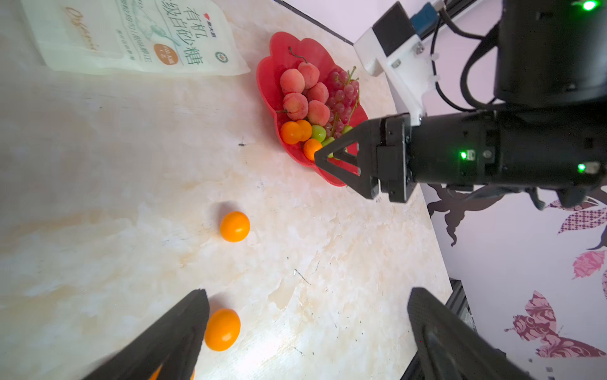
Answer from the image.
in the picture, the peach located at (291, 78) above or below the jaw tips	above
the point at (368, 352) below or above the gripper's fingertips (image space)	below
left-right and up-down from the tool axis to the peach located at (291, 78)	left by 19 millimetres, then up by 72 millimetres
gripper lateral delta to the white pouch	left by 194 millimetres
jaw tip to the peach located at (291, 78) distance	319 millimetres
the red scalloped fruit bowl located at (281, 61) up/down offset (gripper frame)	up by 95 millimetres
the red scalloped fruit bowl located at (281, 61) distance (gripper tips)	346 millimetres
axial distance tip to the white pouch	181 millimetres
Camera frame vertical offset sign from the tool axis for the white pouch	up
